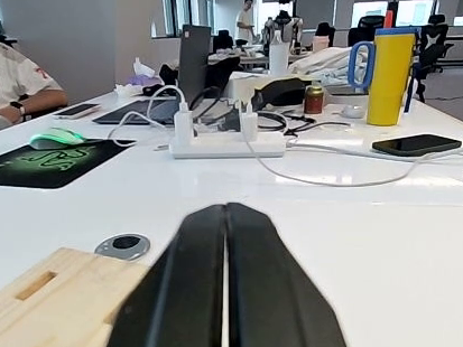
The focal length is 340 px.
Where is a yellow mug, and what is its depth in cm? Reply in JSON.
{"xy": [389, 59], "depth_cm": 72.7}
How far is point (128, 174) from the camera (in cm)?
58.2
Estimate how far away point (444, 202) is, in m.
0.430
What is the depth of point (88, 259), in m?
0.301
